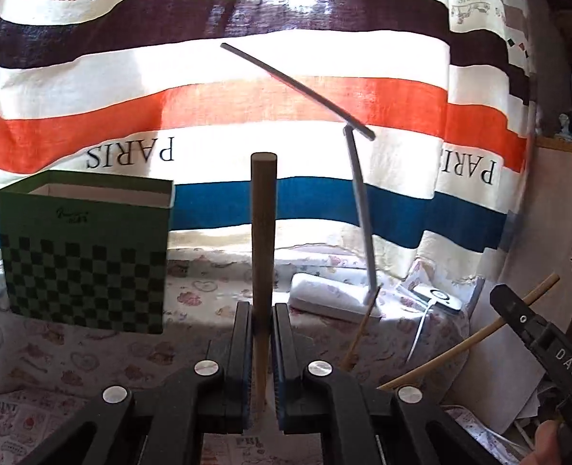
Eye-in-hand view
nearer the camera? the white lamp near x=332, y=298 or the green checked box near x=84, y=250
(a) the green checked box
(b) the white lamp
(a) the green checked box
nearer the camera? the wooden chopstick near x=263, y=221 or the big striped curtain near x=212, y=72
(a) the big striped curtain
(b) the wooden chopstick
(b) the wooden chopstick
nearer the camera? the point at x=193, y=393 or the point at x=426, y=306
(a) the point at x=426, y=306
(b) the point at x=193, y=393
(b) the point at x=193, y=393
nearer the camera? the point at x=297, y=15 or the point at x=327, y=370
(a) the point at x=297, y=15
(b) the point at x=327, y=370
(b) the point at x=327, y=370
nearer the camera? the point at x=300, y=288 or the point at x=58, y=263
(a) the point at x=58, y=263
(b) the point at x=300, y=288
(a) the point at x=58, y=263
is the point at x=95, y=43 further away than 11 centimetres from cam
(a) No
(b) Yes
(b) Yes
